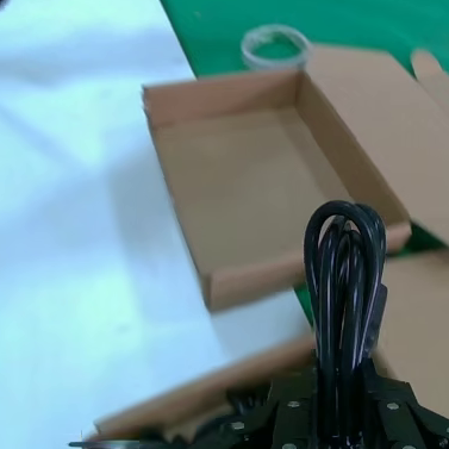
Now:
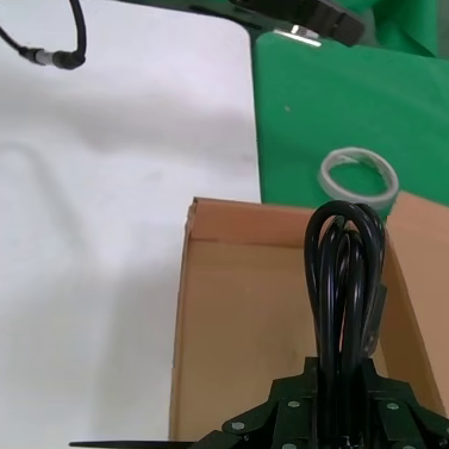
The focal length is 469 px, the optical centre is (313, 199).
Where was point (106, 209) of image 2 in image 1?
[72, 126]
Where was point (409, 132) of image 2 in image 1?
[310, 6]
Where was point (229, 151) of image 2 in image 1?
[159, 59]
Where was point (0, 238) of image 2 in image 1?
out of view
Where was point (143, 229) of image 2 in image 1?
[109, 132]
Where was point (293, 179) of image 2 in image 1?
[221, 65]
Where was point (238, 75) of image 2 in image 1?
out of view
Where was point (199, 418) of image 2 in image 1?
[203, 237]
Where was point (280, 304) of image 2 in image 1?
[240, 153]
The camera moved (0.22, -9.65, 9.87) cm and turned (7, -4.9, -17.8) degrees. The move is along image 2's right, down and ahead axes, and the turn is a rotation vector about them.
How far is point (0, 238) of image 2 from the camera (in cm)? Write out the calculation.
Match in image 1: out of view, so can't triangulate
Estimated depth ~ 39.0 cm
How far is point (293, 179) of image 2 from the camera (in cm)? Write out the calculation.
Match in image 1: (221, 65)
Lens distortion: small
Corrected for the turn = (221, 65) rotated by (-7, 4.9, 17.8) degrees = (298, 111)
Shift in y = 111 - 179 = -68 px
Pixels from centre = 111 - 199 = -88 px
Depth = (focal length * move down - pixels from centre * move ahead) / shift = (469 * (-9.65) - (-88) * 9.87) / (-68) = (-4525.85 - (-868.56)) / (-68) = -3657.29 / (-68) = 53.8 cm
